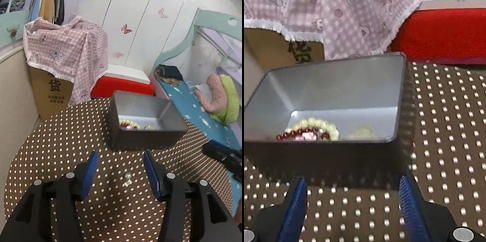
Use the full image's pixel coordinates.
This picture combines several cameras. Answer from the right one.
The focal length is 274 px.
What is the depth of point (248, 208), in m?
0.246
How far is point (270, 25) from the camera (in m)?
0.832
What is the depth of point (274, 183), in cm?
25.9
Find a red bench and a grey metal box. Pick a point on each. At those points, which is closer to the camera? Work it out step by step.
Red bench: at (475, 32), depth ~ 108.4 cm
Grey metal box: at (329, 152), depth ~ 19.3 cm
Comparison: 19.3 < 108.4
Closer to the camera: grey metal box
